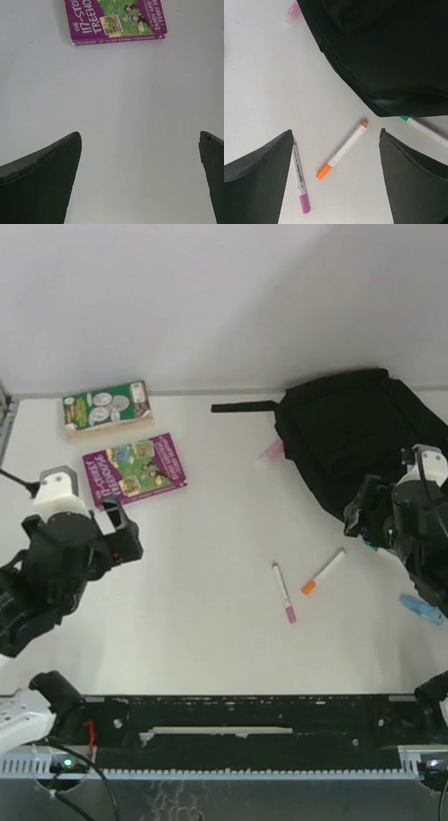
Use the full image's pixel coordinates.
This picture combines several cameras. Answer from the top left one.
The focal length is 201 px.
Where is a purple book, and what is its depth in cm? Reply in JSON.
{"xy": [118, 21], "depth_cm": 40.7}
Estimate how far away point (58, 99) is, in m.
0.366
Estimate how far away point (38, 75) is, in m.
0.366
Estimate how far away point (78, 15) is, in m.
0.386
